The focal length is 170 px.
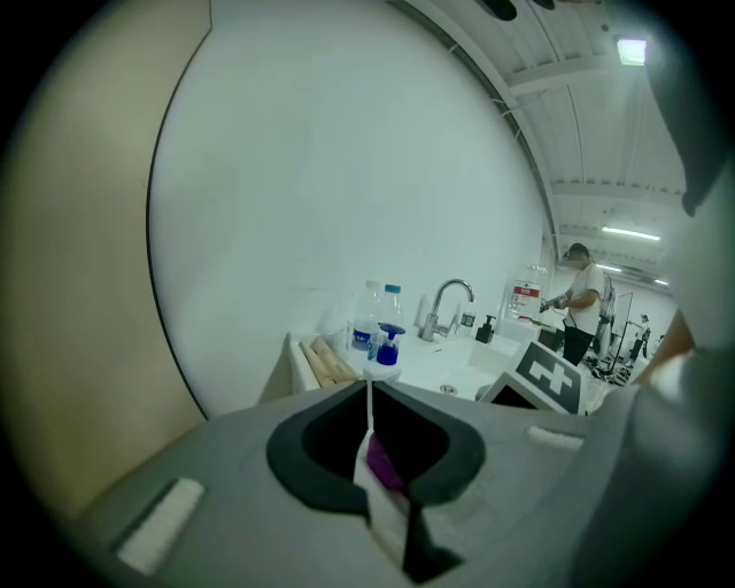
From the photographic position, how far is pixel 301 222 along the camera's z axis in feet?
1.36

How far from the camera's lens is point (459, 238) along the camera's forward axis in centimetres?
77.5

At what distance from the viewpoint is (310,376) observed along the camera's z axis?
1.040 feet

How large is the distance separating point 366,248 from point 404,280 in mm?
197

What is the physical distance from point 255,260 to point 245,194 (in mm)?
163

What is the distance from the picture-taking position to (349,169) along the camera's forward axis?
44.5 cm

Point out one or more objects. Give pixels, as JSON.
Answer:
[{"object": "person", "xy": [579, 304]}]

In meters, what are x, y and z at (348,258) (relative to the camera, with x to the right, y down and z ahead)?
(-0.060, -0.105, 0.501)

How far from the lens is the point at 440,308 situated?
0.78 metres

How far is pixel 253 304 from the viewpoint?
15.21 inches

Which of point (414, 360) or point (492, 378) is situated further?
point (492, 378)

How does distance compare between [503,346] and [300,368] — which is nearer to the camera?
[300,368]

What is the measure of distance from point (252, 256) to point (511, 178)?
1.98m

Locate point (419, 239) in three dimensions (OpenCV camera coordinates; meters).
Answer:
(0.194, -0.211, 0.634)

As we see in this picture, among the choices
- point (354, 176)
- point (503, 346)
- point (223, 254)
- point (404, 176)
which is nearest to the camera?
point (223, 254)

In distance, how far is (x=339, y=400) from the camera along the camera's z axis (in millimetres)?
79

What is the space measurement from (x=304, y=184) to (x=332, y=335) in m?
0.42

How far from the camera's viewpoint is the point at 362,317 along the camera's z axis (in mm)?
402
